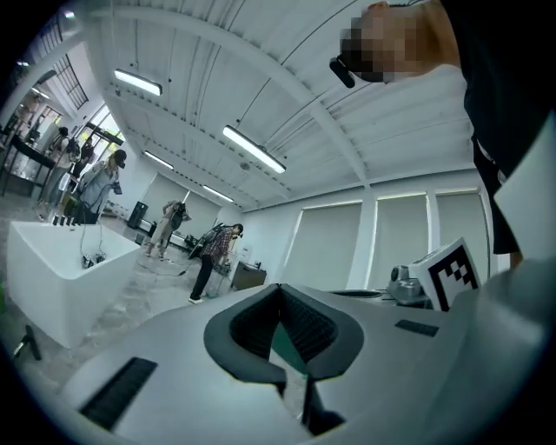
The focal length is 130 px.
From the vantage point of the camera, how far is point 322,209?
2.901m

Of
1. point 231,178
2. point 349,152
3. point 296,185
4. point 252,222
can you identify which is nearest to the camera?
point 349,152

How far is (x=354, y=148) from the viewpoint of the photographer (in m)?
1.658

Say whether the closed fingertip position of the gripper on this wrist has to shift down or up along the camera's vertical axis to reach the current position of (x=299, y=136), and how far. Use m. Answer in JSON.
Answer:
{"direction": "up", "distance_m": 1.371}

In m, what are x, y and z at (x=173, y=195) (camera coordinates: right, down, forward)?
(-4.145, -0.964, 4.364)

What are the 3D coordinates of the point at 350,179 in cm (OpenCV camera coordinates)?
(134.5, -76.0, 220.7)

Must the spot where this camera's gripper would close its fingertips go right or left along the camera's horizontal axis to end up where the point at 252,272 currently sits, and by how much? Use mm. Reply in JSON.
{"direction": "left", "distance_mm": 624}

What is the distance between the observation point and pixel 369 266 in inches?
65.48

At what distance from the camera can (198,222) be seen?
4.816 metres

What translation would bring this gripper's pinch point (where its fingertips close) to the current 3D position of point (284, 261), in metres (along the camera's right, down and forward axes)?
(0.146, 0.929, 2.960)

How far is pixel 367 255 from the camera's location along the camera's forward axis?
1.689 m

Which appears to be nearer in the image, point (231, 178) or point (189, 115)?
point (189, 115)

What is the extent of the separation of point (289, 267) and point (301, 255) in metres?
0.384

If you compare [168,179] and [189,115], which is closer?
[189,115]

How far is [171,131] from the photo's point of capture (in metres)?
2.360

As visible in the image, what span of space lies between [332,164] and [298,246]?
73.67 inches

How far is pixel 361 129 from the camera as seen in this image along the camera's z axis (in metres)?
1.349

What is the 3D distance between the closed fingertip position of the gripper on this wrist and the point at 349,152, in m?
2.058

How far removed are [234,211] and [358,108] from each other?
5.092 m

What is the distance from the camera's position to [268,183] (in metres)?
3.156

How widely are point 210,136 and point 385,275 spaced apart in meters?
4.005

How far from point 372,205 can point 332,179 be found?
0.956 m

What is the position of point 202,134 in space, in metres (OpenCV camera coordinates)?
(-1.568, -1.797, 2.237)

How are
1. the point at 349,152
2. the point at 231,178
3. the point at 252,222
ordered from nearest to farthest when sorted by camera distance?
the point at 349,152 → the point at 231,178 → the point at 252,222

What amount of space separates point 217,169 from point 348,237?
3.920 metres

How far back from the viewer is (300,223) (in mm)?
3253

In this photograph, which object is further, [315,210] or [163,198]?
[163,198]
